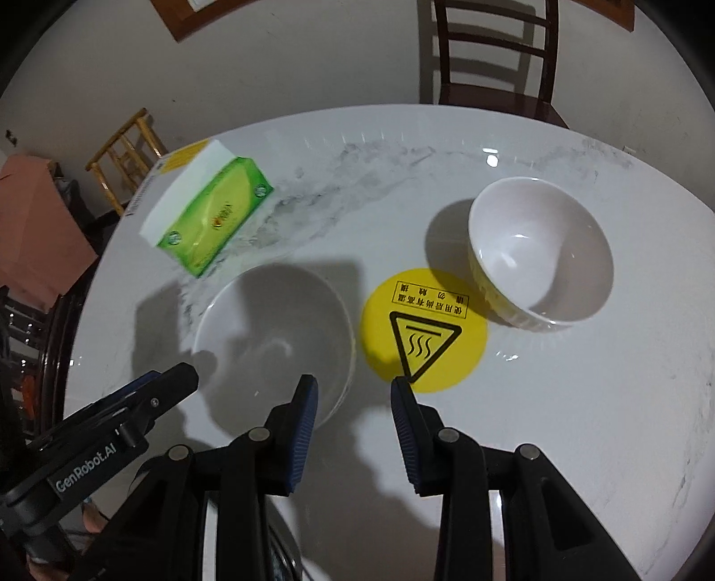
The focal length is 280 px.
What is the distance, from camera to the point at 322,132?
1.038 feet

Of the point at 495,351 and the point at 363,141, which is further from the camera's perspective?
the point at 363,141

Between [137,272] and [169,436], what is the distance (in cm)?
24.8

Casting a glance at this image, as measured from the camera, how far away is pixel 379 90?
708 millimetres

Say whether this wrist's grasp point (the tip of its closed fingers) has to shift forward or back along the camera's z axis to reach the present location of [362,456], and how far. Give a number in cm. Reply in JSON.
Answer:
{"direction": "forward", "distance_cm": 4.7}

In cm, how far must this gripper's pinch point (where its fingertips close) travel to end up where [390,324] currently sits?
8.6

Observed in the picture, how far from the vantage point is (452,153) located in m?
0.257

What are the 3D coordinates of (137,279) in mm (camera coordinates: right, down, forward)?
(-313, -42, 306)

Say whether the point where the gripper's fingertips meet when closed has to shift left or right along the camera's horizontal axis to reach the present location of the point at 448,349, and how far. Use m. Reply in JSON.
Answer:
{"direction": "right", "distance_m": 0.069}

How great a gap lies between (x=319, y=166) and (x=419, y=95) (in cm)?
74.2

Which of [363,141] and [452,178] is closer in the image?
[452,178]

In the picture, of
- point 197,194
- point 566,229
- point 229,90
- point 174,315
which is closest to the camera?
point 566,229

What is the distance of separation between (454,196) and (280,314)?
7.60 inches

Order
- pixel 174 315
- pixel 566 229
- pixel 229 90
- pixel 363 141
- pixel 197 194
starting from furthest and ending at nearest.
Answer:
pixel 229 90, pixel 363 141, pixel 174 315, pixel 197 194, pixel 566 229

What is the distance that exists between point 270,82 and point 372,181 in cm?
84.5

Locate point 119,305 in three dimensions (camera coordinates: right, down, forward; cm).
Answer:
(-35.3, -0.5, 30.2)

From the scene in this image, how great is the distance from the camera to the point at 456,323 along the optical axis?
0.642 feet

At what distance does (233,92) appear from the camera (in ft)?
2.325

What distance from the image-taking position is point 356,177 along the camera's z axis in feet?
0.883

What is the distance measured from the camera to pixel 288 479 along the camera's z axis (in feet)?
0.207

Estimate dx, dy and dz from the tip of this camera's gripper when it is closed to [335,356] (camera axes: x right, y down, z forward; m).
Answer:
(-0.014, 0.000, 0.077)

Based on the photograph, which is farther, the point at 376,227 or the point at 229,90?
the point at 229,90

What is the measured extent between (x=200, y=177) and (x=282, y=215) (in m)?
0.100

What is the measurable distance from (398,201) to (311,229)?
0.289ft

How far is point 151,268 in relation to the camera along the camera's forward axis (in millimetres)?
304

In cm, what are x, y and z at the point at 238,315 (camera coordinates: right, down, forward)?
(-8.4, 0.5, 18.9)

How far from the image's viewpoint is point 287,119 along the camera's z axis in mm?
355
